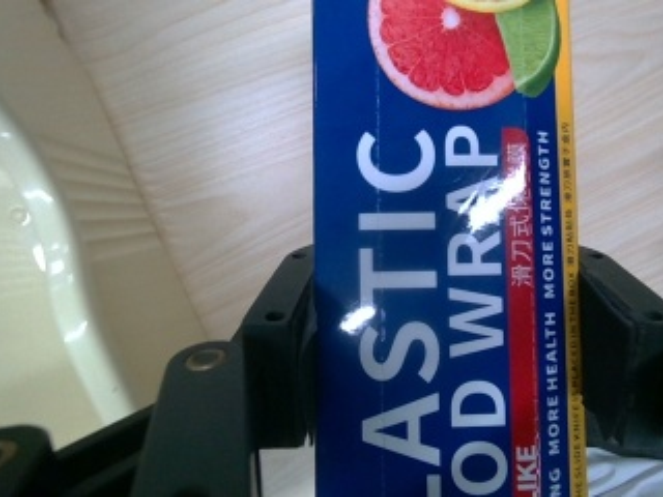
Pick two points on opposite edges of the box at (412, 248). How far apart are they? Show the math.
True size ≈ 5.1 cm
Endpoints: (315, 248), (579, 248)
Apparent size = 579 - 315 = 264 px
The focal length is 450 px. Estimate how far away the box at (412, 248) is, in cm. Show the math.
Distance = focal length * true size / apparent size = 450 * 5.1 / 264 = 8.7 cm
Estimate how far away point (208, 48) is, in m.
0.282
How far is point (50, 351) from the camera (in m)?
0.283
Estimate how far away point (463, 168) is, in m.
0.087
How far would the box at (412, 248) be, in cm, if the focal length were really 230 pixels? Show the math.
Distance = focal length * true size / apparent size = 230 * 5.1 / 264 = 4.4 cm
